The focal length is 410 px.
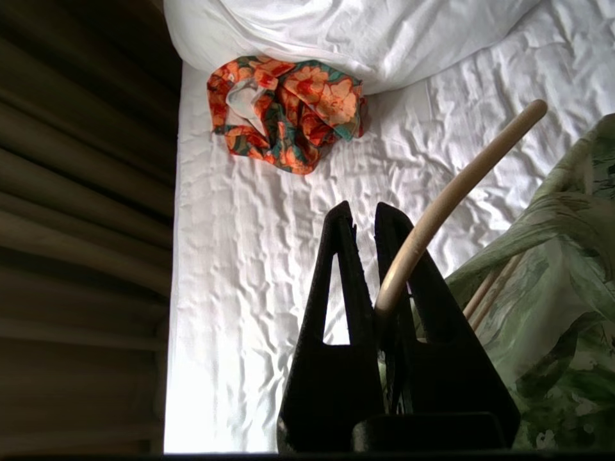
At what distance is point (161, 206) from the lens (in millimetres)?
1784

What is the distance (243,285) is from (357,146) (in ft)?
1.263

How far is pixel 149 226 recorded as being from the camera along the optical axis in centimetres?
172.0

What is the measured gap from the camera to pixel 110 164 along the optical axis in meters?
1.610

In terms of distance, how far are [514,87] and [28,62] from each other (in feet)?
5.282

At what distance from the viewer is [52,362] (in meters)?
1.522

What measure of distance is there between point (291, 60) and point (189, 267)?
525 mm

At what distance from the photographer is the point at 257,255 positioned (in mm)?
906

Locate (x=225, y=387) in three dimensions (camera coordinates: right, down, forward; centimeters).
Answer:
(-16.5, 31.7, 83.8)

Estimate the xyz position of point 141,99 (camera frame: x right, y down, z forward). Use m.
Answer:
(-0.714, -0.567, 1.830)

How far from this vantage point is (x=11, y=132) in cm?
137.8

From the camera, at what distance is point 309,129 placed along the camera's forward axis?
33.38 inches

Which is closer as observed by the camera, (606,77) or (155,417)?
(606,77)

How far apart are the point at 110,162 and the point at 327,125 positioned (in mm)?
1104

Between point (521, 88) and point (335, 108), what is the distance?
0.347 meters

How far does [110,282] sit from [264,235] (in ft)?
3.612

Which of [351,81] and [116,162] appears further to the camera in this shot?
[116,162]

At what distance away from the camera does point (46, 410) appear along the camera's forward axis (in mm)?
1483

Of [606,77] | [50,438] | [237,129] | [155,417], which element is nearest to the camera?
[606,77]

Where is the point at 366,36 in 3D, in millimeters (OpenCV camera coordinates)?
(112, -365, 770)

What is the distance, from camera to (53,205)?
1.472m

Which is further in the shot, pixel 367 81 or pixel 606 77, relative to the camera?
pixel 367 81

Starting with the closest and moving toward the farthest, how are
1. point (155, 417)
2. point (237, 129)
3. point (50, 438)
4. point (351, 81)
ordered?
point (351, 81), point (237, 129), point (50, 438), point (155, 417)
